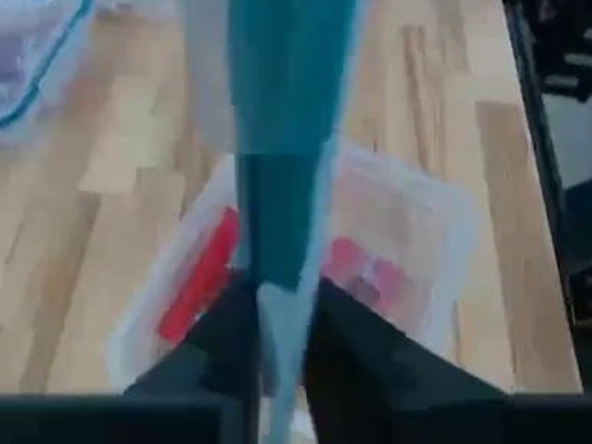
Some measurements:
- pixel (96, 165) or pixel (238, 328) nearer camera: Pixel (238, 328).
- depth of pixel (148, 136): 40.4 centimetres.
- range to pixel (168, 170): 39.2 centimetres.
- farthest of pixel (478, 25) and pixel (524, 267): Pixel (478, 25).
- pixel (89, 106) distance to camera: 41.0 centimetres.
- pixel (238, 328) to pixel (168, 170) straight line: 33.5 centimetres.
